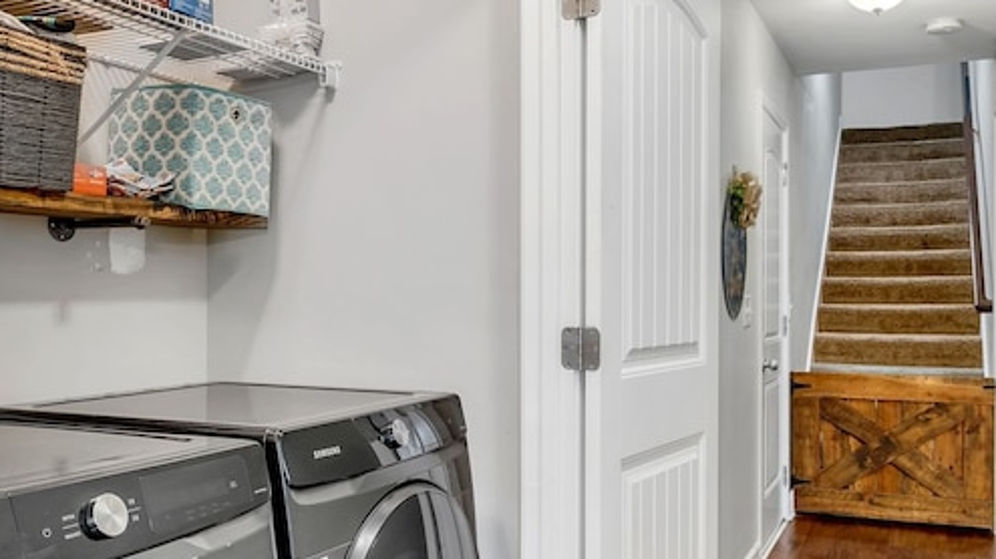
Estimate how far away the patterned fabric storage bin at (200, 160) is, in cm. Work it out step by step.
Edge pixels: (107, 153), (273, 153)
Real span ≈ 36.4 cm
Span in the image = 273 - 107 = 166 px
Focal length ≈ 980 px
Depth = focal length * real span / span in the image = 980 * 36.4 / 166 = 214.9 cm
